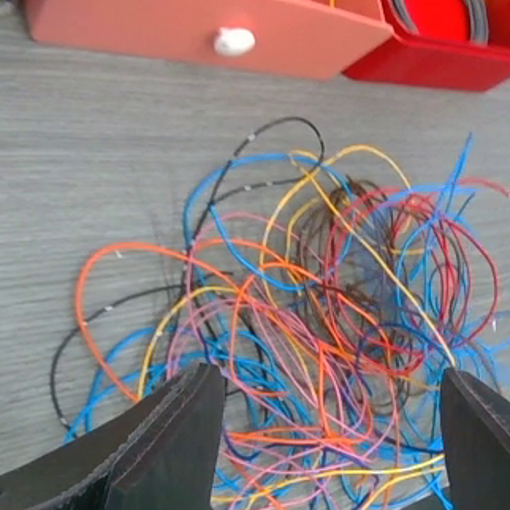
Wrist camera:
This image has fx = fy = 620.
Input: Looking at this frame, how far are the fingertips from the red box at (439, 56)? Answer in mm. Format: JSON
Output: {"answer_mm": 332}
